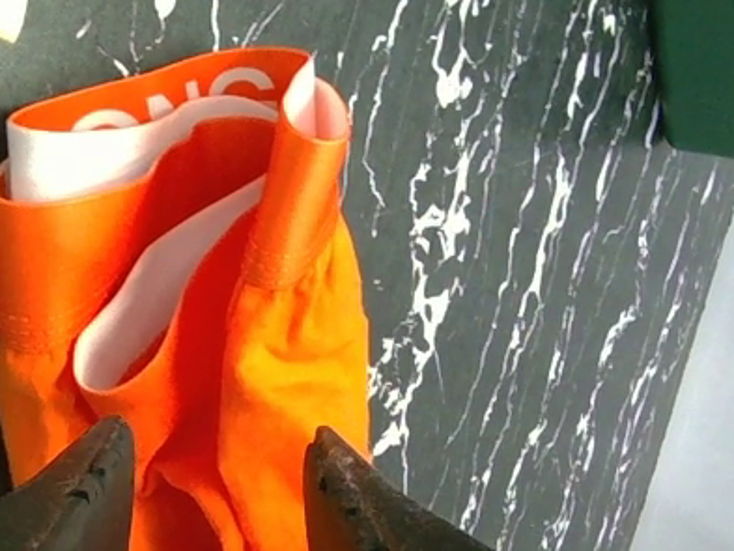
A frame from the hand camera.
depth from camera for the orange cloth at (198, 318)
~6.2 inches
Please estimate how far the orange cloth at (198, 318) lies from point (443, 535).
~3.2 inches
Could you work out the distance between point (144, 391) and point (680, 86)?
~16.0 inches
